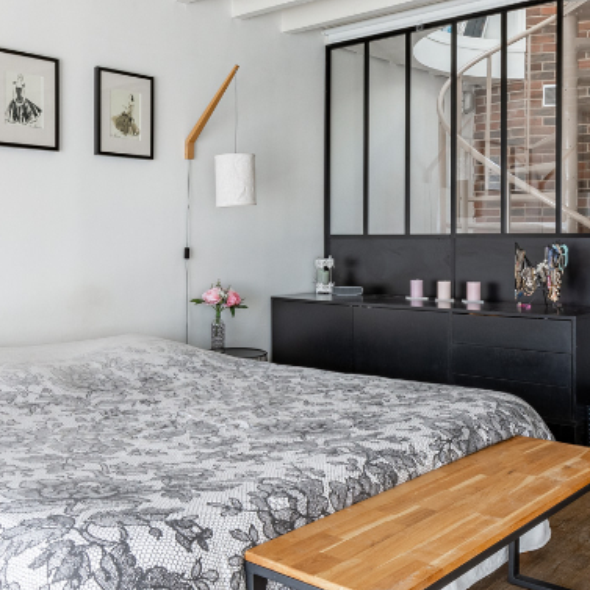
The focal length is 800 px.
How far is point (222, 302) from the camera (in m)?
4.379
